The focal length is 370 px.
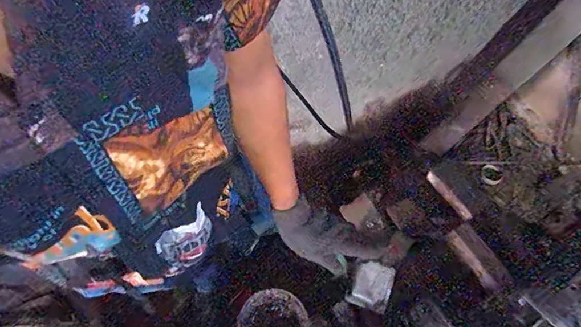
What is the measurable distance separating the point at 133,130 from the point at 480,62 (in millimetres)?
1231

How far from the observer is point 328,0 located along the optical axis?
2.640ft

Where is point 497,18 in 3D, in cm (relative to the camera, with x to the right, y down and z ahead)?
(60.2, -42.2, 108.9)

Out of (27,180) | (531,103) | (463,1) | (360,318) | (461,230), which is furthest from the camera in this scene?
(531,103)

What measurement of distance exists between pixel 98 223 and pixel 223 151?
128 millimetres

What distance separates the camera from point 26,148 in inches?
8.51

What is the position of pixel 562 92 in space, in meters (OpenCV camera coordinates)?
(0.980, -0.258, 1.347)

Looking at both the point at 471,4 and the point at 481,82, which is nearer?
the point at 471,4

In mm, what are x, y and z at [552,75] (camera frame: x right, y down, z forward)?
(950, -320, 1358)

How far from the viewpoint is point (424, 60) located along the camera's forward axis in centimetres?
116.5

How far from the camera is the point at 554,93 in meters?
1.38

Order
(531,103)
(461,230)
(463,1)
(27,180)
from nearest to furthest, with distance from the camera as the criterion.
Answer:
(27,180) < (461,230) < (463,1) < (531,103)

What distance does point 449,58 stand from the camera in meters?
1.17

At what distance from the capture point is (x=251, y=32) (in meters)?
0.35

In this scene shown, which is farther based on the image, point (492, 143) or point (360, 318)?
point (492, 143)

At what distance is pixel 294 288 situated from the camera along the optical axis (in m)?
0.67

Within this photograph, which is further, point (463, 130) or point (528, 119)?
point (528, 119)

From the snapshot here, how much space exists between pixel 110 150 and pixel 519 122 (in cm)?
167.5

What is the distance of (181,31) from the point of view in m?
0.24

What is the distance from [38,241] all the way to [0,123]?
0.11 m

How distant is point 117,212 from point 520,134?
1.59 m

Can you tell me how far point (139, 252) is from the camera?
1.509 ft

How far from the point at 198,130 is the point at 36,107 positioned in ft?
0.46
